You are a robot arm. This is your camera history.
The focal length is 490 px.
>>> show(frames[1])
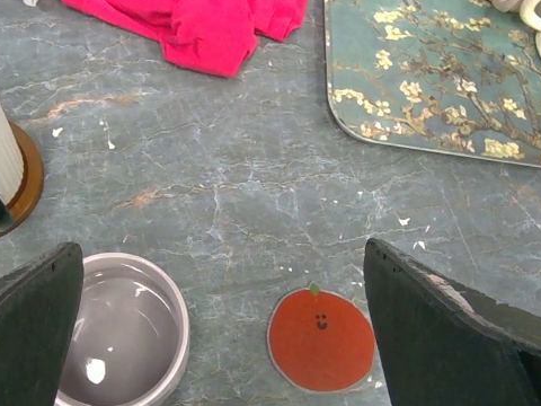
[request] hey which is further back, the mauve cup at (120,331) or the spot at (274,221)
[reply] The spot at (274,221).
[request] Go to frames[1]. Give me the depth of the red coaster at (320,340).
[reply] 389 millimeters.
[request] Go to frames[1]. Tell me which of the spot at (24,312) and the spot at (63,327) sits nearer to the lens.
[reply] The spot at (24,312).
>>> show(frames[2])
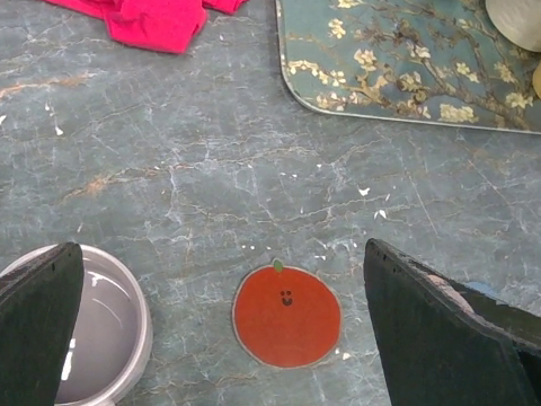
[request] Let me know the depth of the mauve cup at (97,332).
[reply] 336 millimeters.
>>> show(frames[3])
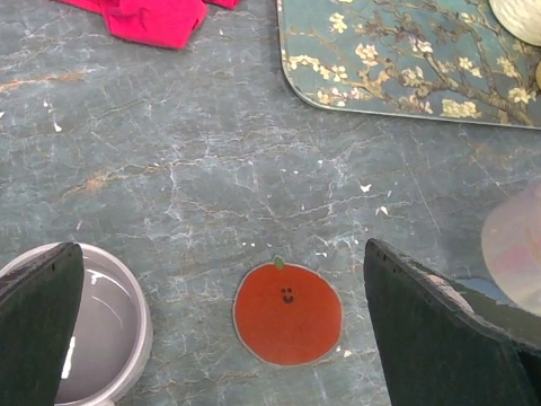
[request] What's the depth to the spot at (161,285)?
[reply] 363 millimeters.
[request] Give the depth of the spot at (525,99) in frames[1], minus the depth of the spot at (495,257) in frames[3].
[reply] 189 millimeters.
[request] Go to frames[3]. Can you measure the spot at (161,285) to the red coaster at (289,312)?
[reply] 100 millimeters.
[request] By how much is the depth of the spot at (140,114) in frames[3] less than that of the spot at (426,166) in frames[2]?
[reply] 68 millimeters.
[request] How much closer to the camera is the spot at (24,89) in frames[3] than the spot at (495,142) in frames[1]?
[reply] 120 millimeters.
